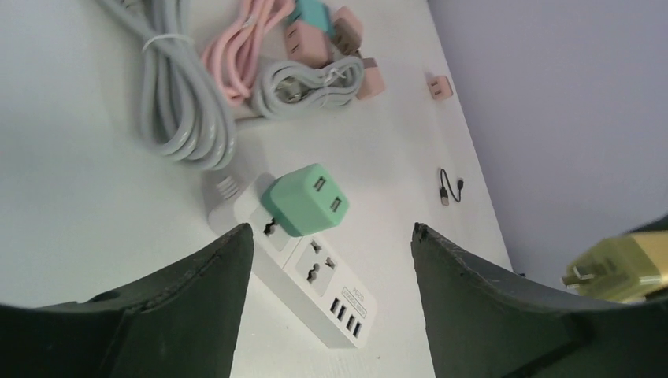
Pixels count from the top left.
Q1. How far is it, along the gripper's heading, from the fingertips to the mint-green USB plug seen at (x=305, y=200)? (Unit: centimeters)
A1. 4.7 cm from the fingertips.

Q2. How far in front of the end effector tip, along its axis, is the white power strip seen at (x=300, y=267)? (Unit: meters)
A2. Close to 0.031 m.

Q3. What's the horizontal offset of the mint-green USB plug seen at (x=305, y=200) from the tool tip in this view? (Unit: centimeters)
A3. It's 1.7 cm to the left.

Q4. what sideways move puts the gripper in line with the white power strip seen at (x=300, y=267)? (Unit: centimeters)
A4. 2.4 cm to the left or so.

